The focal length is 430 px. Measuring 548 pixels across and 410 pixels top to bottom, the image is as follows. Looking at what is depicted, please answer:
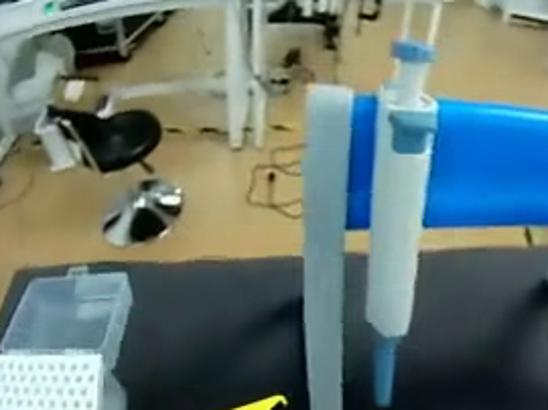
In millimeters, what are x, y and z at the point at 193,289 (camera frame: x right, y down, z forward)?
(-90, 86, 459)

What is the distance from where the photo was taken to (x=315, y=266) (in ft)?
0.738

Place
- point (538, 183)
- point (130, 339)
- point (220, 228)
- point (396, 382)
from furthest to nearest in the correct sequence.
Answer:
point (220, 228) > point (130, 339) > point (396, 382) > point (538, 183)

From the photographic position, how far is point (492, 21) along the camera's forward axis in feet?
11.637

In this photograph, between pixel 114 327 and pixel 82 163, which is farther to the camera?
pixel 82 163

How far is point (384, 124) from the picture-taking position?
176 mm

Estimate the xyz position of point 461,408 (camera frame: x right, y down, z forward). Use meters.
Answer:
(0.158, 0.185, 0.329)

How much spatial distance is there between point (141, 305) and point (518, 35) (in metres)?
3.999

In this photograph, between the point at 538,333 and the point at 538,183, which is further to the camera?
the point at 538,333

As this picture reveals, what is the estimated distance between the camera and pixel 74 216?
1767 mm

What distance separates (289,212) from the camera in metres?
1.664

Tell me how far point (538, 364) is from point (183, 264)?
0.397 m

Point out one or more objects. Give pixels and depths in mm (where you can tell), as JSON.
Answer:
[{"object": "blue stand", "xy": [534, 165], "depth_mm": 201}, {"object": "pipette", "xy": [396, 216], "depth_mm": 187}, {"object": "tip box", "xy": [47, 396]}]

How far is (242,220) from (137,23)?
2.137 meters

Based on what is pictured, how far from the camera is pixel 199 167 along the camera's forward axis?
75.61 inches

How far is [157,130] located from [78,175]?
0.759 metres

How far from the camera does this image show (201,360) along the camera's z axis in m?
0.396

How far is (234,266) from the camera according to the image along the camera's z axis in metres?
0.476
